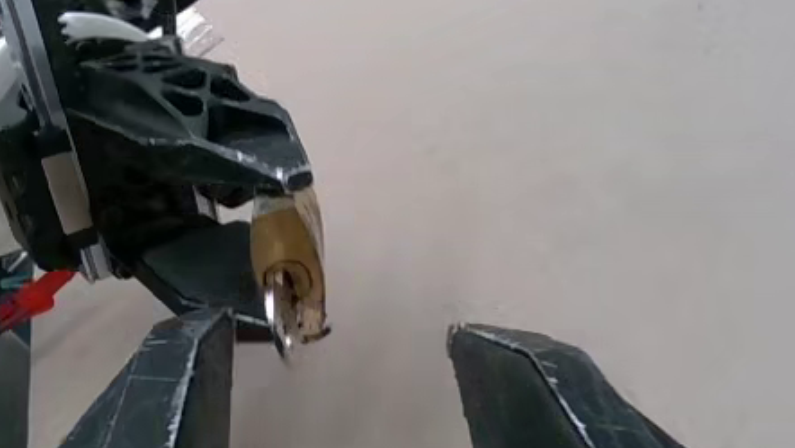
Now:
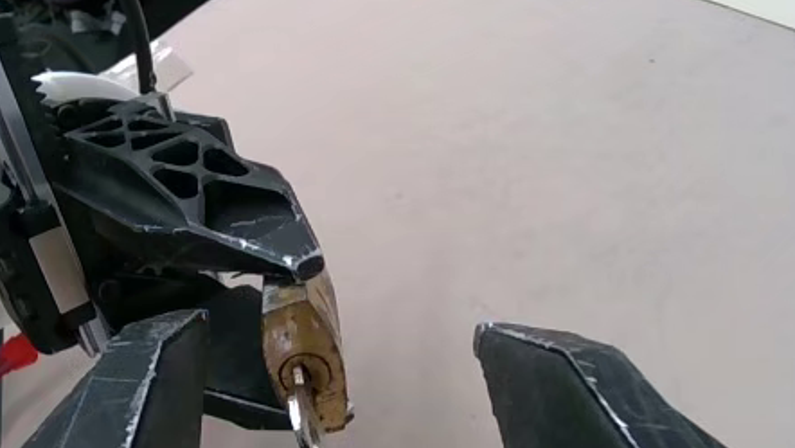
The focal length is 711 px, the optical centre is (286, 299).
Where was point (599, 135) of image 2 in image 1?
[643, 86]
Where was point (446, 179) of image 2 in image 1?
[478, 136]
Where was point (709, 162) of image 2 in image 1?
[764, 110]
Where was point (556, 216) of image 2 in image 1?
[595, 170]
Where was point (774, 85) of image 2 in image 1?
out of view
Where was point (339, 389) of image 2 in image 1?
moved
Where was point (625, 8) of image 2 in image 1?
out of view
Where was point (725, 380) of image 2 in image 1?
[781, 336]
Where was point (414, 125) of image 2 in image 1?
[445, 83]
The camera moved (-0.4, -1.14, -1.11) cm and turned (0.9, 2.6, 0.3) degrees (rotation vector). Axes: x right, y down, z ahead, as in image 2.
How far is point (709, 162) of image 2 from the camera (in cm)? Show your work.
Same point in image 1: (764, 110)
Lens distortion: too large to triangulate
Estimated depth ≈ 25.4 cm
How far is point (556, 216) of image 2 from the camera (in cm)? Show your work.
Same point in image 1: (595, 170)
Lens distortion: small
Corrected for the turn = (595, 170) rotated by (-0.9, -2.6, -0.3) degrees = (556, 182)
Parallax in y = 182 - 216 = -34 px
Pixels from centre = 182 - 299 = -117 px
Depth = (focal length · move down - pixels from centre · move ahead) / parallax = (711 · (-1.14) - (-117) · (-1.11)) / (-34) = (-810.54 - 129.87) / (-34) = -940.41 / (-34) = 27.7 cm
